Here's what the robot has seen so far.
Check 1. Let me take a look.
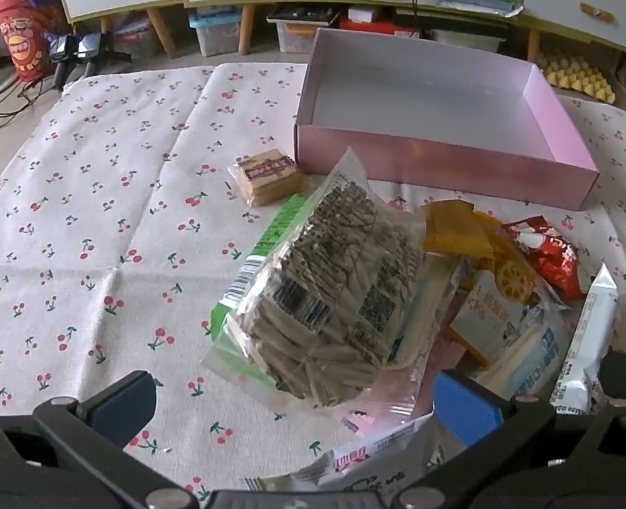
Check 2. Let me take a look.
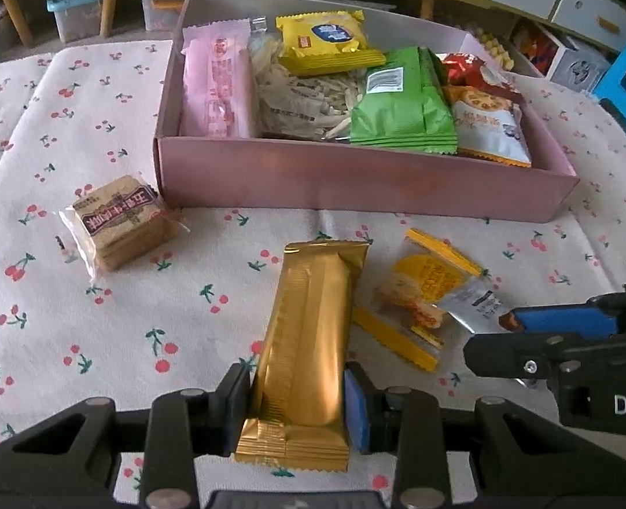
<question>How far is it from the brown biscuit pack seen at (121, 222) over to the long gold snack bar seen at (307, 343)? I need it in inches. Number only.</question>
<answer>3.9</answer>
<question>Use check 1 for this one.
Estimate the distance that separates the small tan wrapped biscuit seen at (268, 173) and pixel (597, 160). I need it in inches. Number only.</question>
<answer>13.4</answer>
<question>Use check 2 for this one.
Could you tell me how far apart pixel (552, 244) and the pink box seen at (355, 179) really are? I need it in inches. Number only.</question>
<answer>5.8</answer>
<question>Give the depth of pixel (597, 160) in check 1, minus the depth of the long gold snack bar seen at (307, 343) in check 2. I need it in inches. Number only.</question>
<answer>8.9</answer>
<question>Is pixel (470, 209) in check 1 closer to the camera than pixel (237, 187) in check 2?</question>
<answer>no</answer>
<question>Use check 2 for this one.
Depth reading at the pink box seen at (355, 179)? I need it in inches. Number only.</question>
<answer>8.4</answer>
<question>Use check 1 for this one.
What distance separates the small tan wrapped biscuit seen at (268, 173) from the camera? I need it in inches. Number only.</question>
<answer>12.0</answer>
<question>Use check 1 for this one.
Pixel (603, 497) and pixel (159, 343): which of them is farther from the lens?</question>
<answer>pixel (159, 343)</answer>
